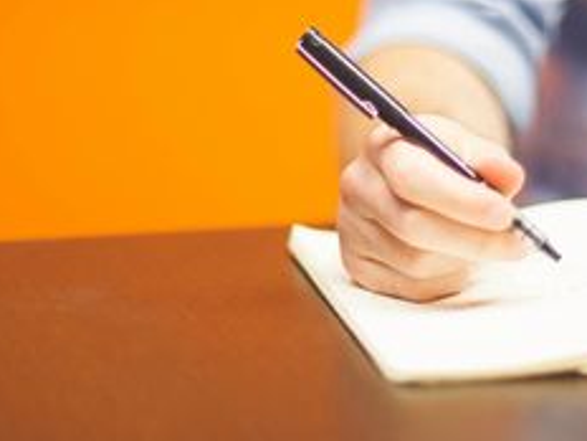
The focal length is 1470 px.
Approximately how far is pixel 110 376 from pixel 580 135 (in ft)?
2.22

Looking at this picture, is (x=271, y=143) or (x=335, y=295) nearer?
(x=335, y=295)

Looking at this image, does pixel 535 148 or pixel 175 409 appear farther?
pixel 535 148

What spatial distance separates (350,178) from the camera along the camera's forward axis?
710mm

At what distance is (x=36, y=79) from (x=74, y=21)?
0.09 metres

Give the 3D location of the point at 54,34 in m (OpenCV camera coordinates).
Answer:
(-0.31, -0.25, 1.96)

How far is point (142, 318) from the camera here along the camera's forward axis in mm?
679

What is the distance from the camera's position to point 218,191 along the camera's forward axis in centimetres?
209

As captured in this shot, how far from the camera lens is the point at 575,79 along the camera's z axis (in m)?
1.18

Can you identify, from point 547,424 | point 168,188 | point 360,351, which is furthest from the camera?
point 168,188

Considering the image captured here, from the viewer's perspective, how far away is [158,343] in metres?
0.64

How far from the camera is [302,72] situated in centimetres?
210

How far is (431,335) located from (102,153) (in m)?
1.44

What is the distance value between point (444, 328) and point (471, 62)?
0.41 meters

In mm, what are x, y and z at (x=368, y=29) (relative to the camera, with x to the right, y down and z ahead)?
(54, -138, 1054)

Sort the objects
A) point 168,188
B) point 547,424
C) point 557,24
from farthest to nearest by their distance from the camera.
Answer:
1. point 168,188
2. point 557,24
3. point 547,424

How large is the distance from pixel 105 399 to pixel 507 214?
0.63ft

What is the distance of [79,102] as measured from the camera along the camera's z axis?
199cm

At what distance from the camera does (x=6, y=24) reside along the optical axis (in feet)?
6.37

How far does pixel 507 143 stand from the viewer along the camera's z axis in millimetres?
983

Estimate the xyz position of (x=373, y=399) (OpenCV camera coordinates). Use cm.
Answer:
(3, 7, 56)

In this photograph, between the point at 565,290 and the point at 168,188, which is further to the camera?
the point at 168,188

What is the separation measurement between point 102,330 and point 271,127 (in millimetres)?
1458
